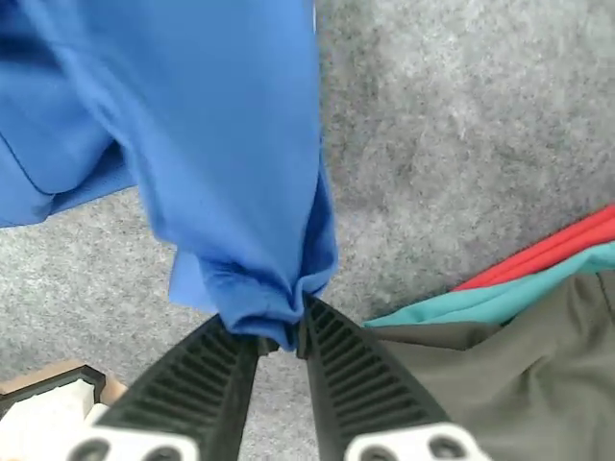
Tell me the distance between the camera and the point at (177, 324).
~0.249 m.

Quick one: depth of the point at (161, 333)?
~0.251 m.

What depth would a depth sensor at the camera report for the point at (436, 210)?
~0.229 m.

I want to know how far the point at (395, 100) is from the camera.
~0.207 m.

